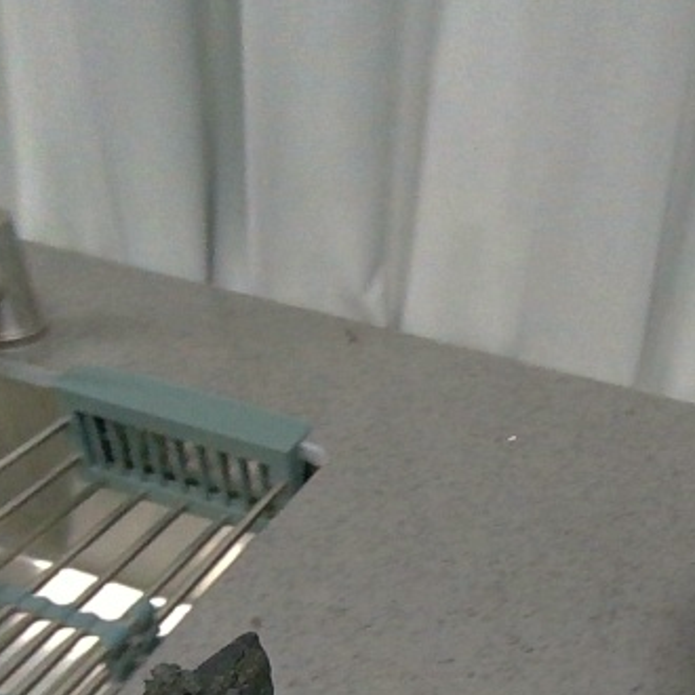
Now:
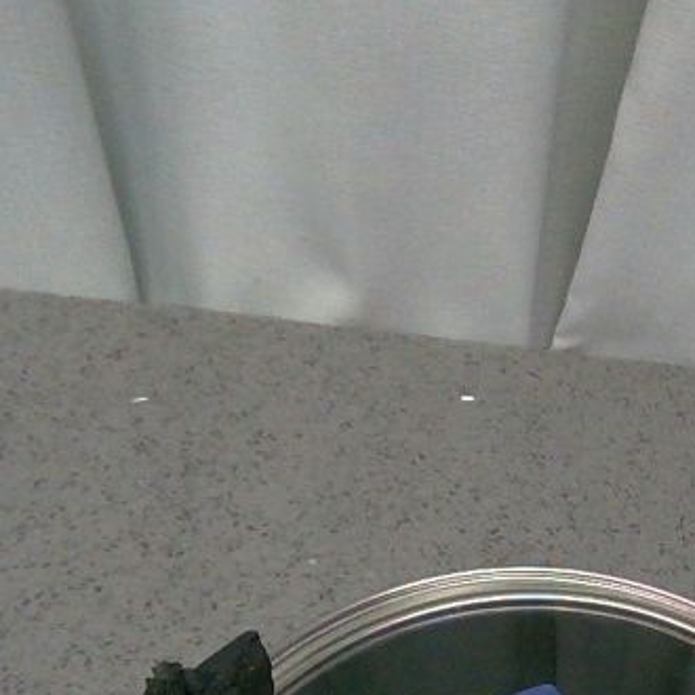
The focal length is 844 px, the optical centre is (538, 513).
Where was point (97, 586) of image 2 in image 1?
[638, 517]
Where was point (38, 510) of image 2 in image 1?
[603, 479]
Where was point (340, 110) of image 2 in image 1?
out of view
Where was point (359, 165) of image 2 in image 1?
out of view
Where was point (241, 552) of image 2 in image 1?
out of view
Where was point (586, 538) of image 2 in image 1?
out of view
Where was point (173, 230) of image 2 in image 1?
[669, 351]
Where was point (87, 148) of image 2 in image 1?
[645, 304]
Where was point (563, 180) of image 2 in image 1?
out of view
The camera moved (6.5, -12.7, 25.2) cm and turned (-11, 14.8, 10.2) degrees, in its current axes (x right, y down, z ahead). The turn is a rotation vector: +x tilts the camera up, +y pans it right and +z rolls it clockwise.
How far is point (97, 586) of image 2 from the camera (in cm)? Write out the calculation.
In image 1: (638, 517)
Lens distortion: small
Corrected for the turn = (638, 517) rotated by (11, -14.8, -10.2) degrees = (403, 354)
Shift in x = 403 − 97 = 306 px
Pixels from centre = 403 − 538 = -135 px
Depth = (focal length × move right − pixels from centre × move ahead) / shift = (844 × 6.5 − (-135) × 25.2) / 306 = (5486 − (-3402)) / 306 = 8888 / 306 = 29.0 cm
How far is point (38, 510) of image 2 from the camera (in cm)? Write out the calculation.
In image 1: (603, 479)
Lens distortion: small
Corrected for the turn = (603, 479) rotated by (11, -14.8, -10.2) degrees = (360, 320)
Shift in x = 360 − 38 = 322 px
Pixels from centre = 360 − 538 = -178 px
Depth = (focal length × move right − pixels from centre × move ahead) / shift = (844 × 6.5 − (-178) × 25.2) / 322 = (5486 − (-4485.6)) / 322 = 9971.6 / 322 = 31.0 cm
